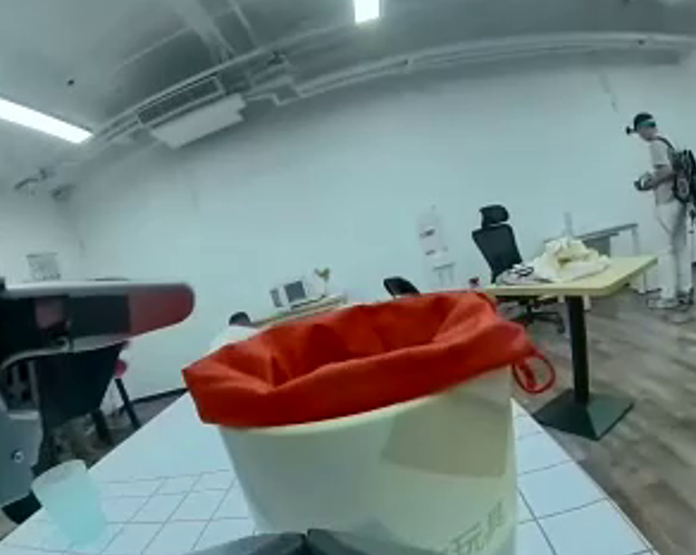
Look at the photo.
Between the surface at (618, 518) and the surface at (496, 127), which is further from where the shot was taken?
The surface at (496, 127).
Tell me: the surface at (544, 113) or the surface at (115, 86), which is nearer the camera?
The surface at (115, 86).
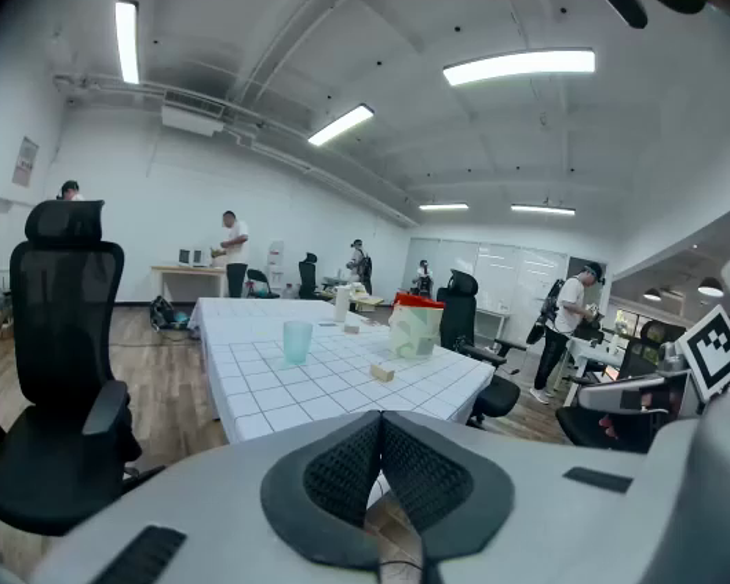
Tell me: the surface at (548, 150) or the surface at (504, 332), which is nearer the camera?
The surface at (548, 150).
